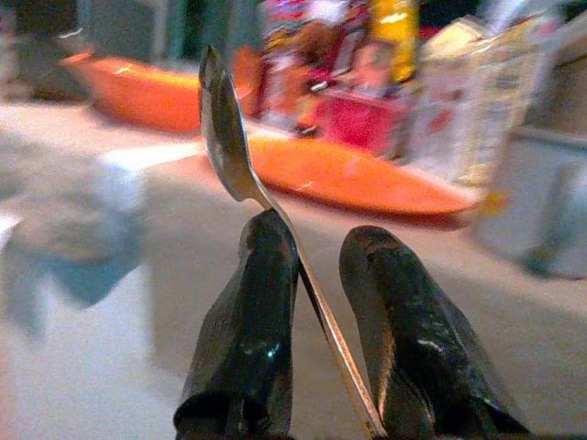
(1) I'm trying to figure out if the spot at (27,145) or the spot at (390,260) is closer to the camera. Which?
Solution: The spot at (390,260).
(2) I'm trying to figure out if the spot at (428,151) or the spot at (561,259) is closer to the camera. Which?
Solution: The spot at (561,259).
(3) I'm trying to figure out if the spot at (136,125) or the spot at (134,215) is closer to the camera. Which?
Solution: The spot at (134,215).
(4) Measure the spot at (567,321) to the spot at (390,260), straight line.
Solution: Roughly 7 in in a straight line.
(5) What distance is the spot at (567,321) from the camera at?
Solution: The depth is 7 in.
